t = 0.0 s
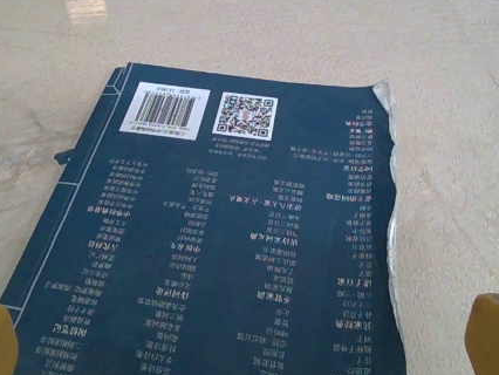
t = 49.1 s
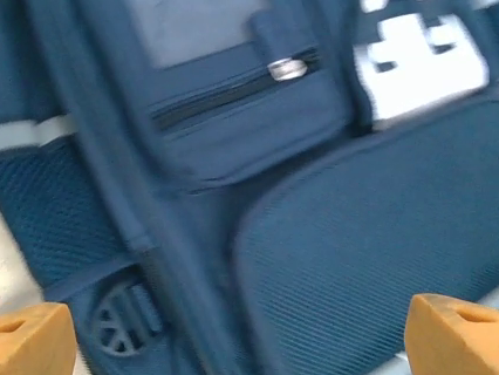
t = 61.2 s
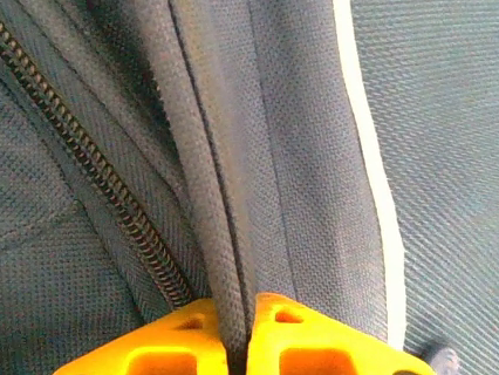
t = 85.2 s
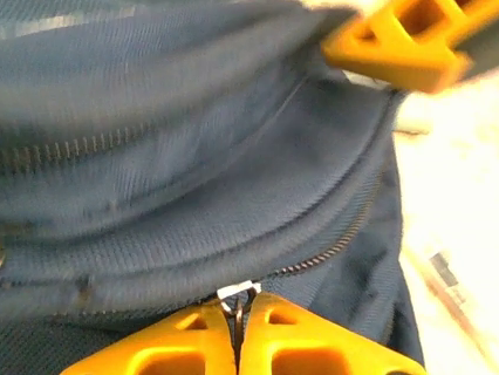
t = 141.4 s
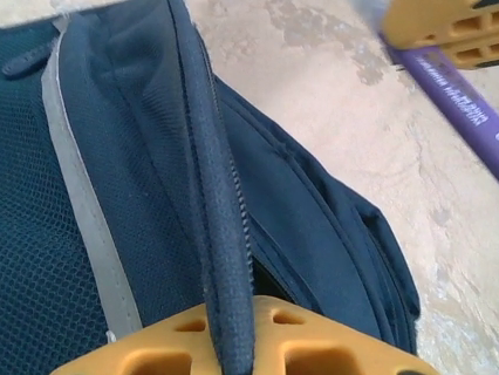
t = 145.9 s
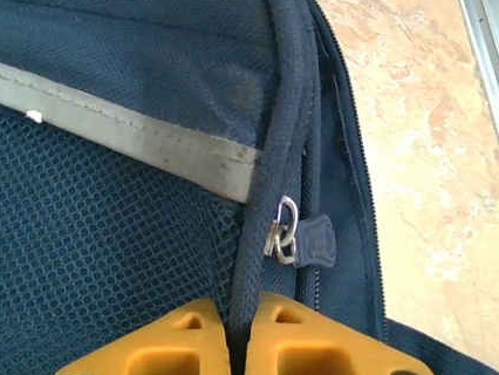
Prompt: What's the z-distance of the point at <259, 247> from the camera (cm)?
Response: Estimated at 7.8 centimetres.

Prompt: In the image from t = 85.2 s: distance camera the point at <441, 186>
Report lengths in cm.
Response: The point at <441, 186> sits about 39.9 centimetres away.

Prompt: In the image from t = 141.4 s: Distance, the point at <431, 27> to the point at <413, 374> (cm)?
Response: 14.1 centimetres

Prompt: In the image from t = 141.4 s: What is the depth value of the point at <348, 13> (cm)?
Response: Around 52.5 centimetres.

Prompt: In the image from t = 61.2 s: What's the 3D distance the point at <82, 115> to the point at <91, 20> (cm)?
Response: It's about 1.9 centimetres.

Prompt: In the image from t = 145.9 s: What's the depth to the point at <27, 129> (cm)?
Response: Somewhere near 10.9 centimetres.

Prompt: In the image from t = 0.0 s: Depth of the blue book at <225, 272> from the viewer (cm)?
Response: 16.2 centimetres from the camera.

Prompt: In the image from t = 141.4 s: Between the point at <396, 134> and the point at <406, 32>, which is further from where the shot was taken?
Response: The point at <396, 134> is further away.

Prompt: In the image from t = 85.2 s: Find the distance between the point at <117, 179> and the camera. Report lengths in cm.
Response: Somewhere near 8.8 centimetres.

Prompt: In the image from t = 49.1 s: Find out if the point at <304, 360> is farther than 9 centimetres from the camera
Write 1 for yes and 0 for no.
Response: 1

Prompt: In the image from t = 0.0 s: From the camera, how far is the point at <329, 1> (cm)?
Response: 26.3 centimetres or so.

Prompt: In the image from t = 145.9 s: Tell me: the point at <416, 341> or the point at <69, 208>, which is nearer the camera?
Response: The point at <69, 208>, it seems.

